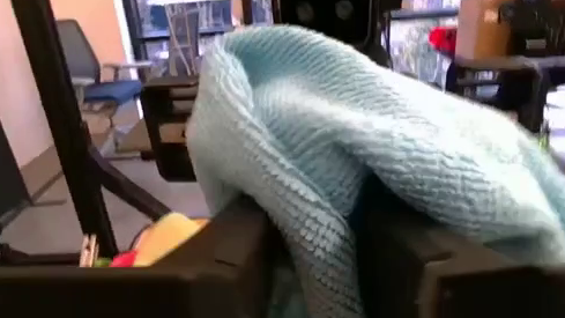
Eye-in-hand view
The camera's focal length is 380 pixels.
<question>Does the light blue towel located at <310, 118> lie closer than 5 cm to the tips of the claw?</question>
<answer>Yes.</answer>
